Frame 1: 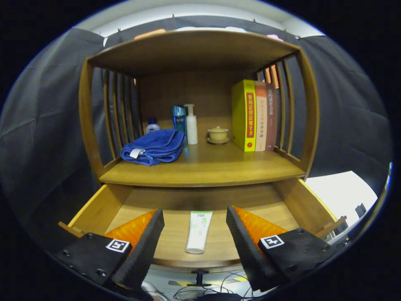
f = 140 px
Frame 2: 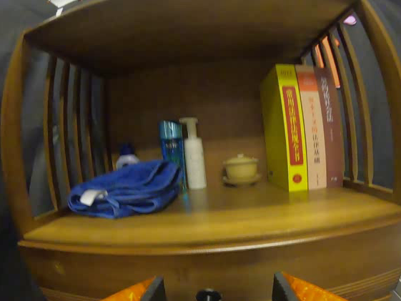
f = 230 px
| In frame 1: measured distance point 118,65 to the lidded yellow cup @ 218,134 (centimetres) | 49 |
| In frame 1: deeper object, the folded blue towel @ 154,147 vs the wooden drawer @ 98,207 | folded blue towel |
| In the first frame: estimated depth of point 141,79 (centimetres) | 53 |
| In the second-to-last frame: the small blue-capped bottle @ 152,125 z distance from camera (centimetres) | 56 |
